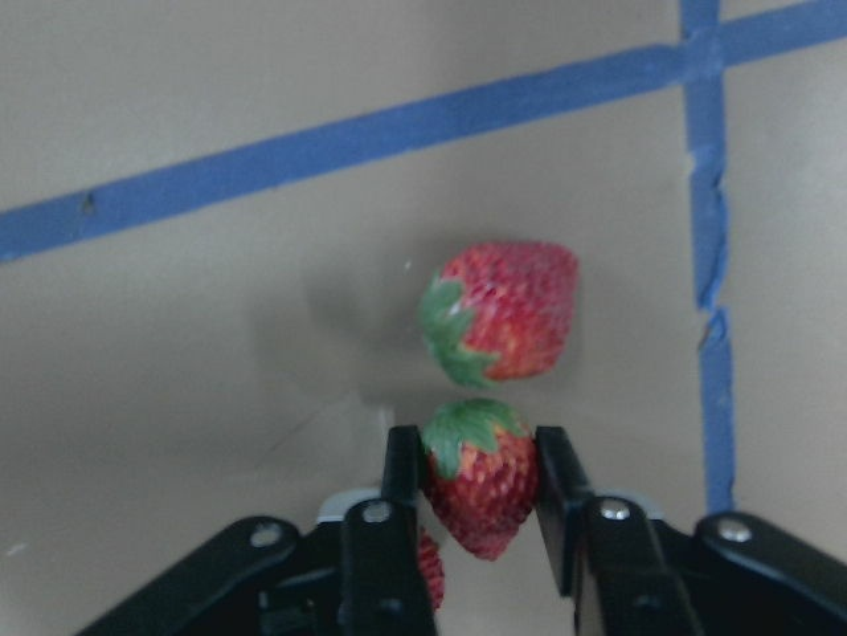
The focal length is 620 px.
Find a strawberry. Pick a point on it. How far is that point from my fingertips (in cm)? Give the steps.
Where the fingertips would meet: pixel (478, 466), depth ≈ 15.9 cm
Strawberry: pixel (495, 312), depth ≈ 12.3 cm
Forward = object depth - fingertip depth = 12.3 - 15.9 = -3.6 cm
Right of the fingertips ≈ 0.1 cm
Down from the fingertips ≈ -3.9 cm
Distance = √(forward² + right² + down²) = √((-3.6)² + 0.1² + (-3.9)²) = 5.3 cm
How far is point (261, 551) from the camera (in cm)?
10.2
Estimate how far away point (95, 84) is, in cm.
12.1
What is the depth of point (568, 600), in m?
0.190
